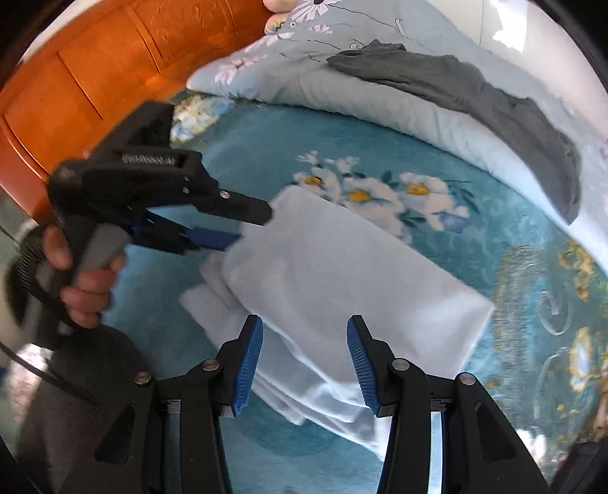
**Question:** Along the viewing direction, how far away is pixel (198, 170)? Tell me briefly.
**Answer:** Close to 123 millimetres.

**Question:** Find the distance between pixel (121, 215) and pixel (198, 170). Tell me briefly.
**Answer:** ~74 millimetres

**Question:** depth check: pixel (249, 111) beyond pixel (325, 137)? Write 1 for yes and 0 for no.
**Answer:** 1

**Question:** Please tell me the depth of pixel (274, 178) as seen from the camera. Answer in a sentence.
**Answer:** That's 310 millimetres.

**Question:** Is pixel (121, 215) nearer to the camera than pixel (458, 110), or the other way round? Tell me briefly.
**Answer:** pixel (121, 215)

**Question:** distance between pixel (274, 178) and pixel (249, 111)? Tell me briefly.
**Answer:** Roughly 256 millimetres in a straight line.

